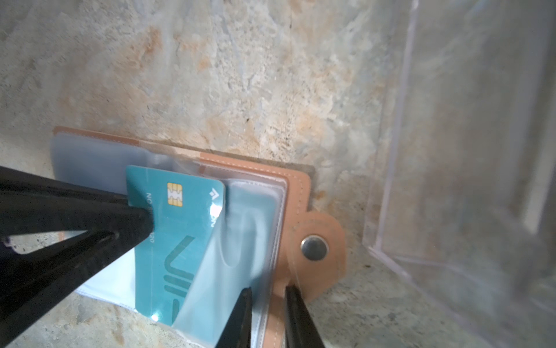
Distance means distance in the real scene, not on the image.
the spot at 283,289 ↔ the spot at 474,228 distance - 86 mm
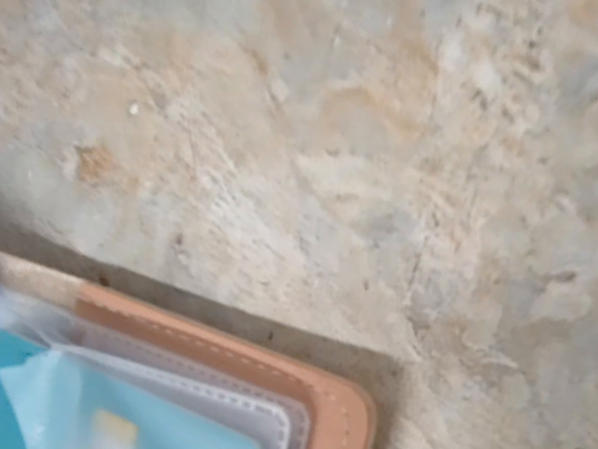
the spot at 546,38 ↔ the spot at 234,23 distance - 52 mm
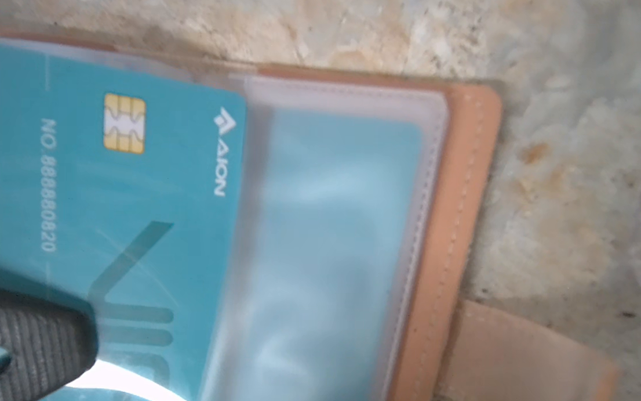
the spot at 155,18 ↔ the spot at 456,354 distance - 119 mm
